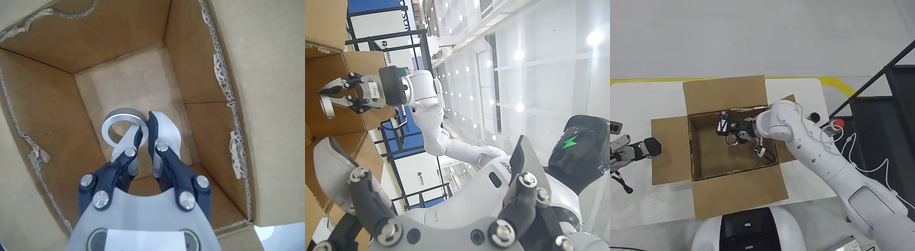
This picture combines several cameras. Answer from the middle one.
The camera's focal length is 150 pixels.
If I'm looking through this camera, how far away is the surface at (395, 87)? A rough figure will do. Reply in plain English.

In camera coordinates, the surface at (395, 87) has a depth of 0.26 meters.

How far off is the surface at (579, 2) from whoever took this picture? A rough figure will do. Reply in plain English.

The distance from the camera to the surface at (579, 2) is 2.42 meters.

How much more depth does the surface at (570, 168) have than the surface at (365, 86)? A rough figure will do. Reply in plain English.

Taking the surface at (365, 86) as the reference, the surface at (570, 168) is farther away by 0.18 meters.

